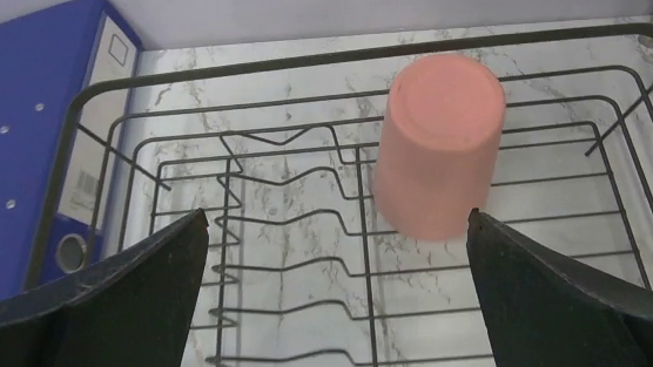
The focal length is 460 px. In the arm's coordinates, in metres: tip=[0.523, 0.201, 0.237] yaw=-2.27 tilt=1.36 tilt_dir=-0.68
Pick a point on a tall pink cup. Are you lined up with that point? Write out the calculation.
Tall pink cup: at (446, 101)
Going straight down, the gripper lands at: (368, 327)
Offset right in the image ~ 0.052 m
Offset up in the image ~ 0.088 m
Image right, in the arm's axes = (cos(yaw), sin(yaw)) = (cos(-2.27), sin(-2.27)) = (-0.644, -0.765)
Image up, in the arm's axes = (-sin(yaw), cos(yaw)) = (0.765, -0.644)
Move = offset right * image right + offset up * image up = 0.052 * (-0.644, -0.765) + 0.088 * (0.765, -0.644) = (0.034, -0.096) m
Target = tip + move = (0.523, 0.201) + (0.034, -0.096) = (0.557, 0.105) m
Distance to move = sqrt(0.034**2 + (-0.096)**2) = 0.102 m
Lined up (within 0.02 m)? 0.102 >= 0.02, so no
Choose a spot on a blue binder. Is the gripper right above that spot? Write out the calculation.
Blue binder: at (32, 61)
Going straight down, the gripper lands at: (368, 327)
Offset right in the image ~ -0.280 m
Offset up in the image ~ 0.215 m
Image right, in the arm's axes = (cos(yaw), sin(yaw)) = (cos(-2.27), sin(-2.27)) = (-0.644, -0.765)
Image up, in the arm's axes = (-sin(yaw), cos(yaw)) = (0.765, -0.644)
Move = offset right * image right + offset up * image up = -0.280 * (-0.644, -0.765) + 0.215 * (0.765, -0.644) = (0.345, 0.076) m
Target = tip + move = (0.523, 0.201) + (0.345, 0.076) = (0.868, 0.277) m
Distance to move = sqrt(0.345**2 + 0.076**2) = 0.353 m
Lined up (within 0.02 m)? 0.353 >= 0.02, so no
